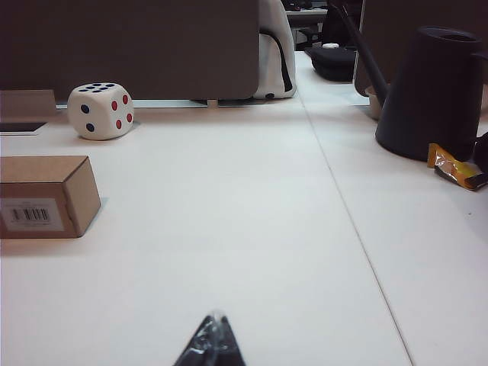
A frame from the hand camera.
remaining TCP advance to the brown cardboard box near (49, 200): 22 cm
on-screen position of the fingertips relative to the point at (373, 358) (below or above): Above
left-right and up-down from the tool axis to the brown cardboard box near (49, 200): Left 19 cm, then down 12 cm
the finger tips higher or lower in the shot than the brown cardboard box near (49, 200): Lower
